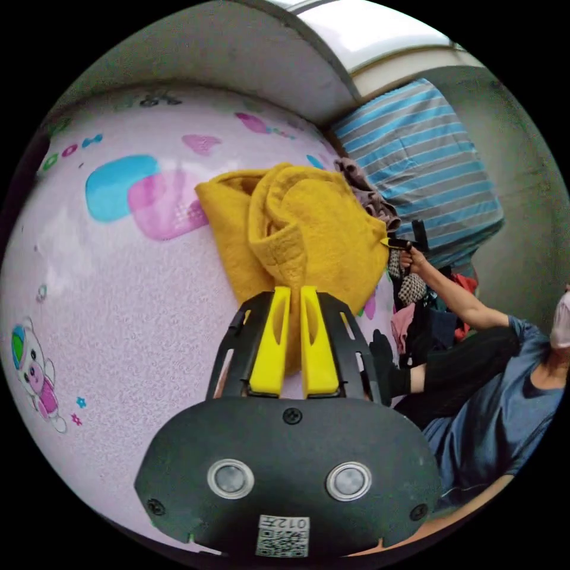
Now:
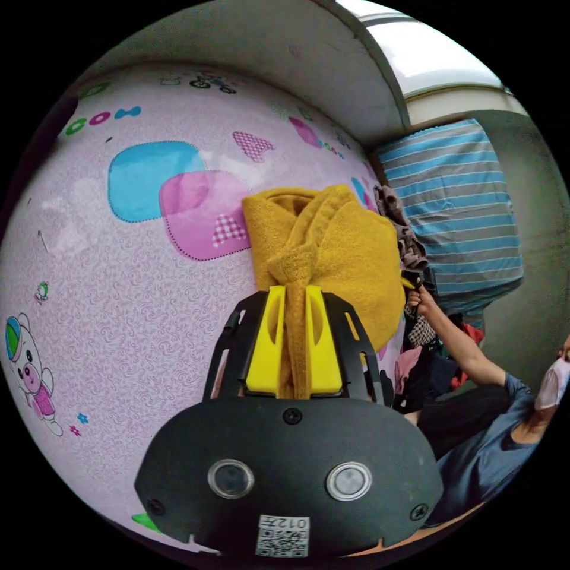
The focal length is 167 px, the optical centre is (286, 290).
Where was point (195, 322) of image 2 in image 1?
[166, 290]
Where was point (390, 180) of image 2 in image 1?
[350, 152]
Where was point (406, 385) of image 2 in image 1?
[407, 342]
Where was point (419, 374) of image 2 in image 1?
[418, 330]
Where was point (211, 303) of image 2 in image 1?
[178, 273]
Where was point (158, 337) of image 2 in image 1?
[137, 308]
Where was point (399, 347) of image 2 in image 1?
[391, 307]
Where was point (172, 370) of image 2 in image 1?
[151, 336]
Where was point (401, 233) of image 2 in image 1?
[366, 198]
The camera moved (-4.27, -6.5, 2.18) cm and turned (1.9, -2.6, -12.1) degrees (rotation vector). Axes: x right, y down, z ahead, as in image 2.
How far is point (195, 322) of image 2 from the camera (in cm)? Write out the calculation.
Match in image 1: (166, 290)
Lens distortion: too large to triangulate
Estimated depth ≈ 18.2 cm
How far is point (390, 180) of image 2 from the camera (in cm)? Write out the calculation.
Match in image 1: (350, 152)
Lens distortion: too large to triangulate
Estimated depth ≈ 98.0 cm
